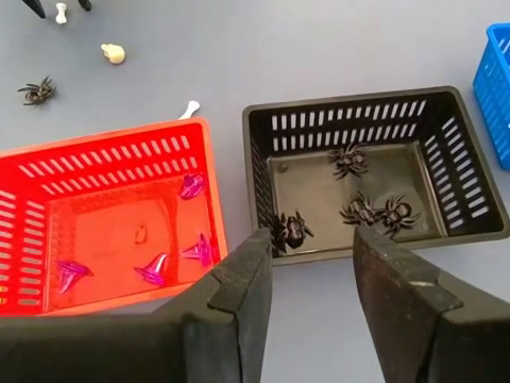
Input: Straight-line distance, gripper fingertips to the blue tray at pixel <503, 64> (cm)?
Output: roughly 23.6 centimeters
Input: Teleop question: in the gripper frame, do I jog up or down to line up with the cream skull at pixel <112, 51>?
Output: Move the gripper up.
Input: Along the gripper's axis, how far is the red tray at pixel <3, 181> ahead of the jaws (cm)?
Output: 12.5 centimeters or so.
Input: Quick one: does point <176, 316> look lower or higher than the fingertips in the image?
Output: Point <176, 316> is lower in the image.
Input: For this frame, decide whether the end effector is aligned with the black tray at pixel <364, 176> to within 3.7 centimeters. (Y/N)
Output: N.
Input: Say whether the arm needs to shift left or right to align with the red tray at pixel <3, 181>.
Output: Easy: left.
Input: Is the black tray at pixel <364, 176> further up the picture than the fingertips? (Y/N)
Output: Y.
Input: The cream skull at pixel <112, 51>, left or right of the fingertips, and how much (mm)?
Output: Something like 164 millimeters to the left.
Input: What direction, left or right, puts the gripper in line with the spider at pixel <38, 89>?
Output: Left, as far as I can tell.
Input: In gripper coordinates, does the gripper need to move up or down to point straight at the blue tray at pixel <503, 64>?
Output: In the gripper's own frame, the vertical direction toward the blue tray at pixel <503, 64> is up.
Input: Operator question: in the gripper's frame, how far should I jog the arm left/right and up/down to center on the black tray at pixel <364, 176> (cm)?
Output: It's 5.9 centimeters to the right and 2.9 centimeters down.
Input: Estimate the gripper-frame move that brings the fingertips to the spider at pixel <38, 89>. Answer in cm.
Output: Measured from the fingertips in the gripper's frame, the spider at pixel <38, 89> lies 22.9 centimeters to the left, 3.4 centimeters up and 22.9 centimeters forward.
